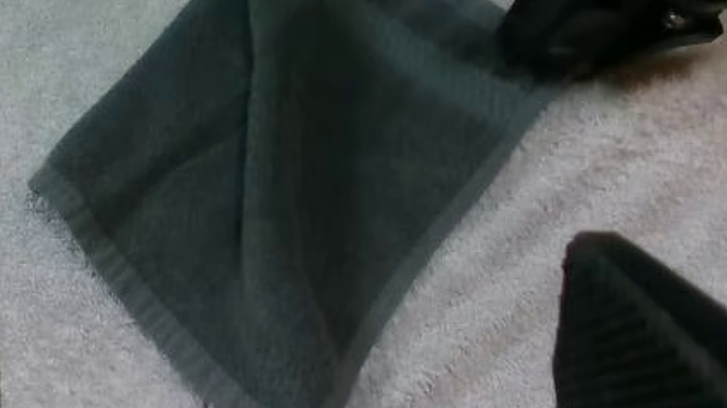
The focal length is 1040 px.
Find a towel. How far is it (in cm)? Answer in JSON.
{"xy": [263, 184], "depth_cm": 47.3}
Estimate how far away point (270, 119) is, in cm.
48.9
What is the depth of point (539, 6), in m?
0.482
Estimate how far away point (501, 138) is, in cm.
48.7
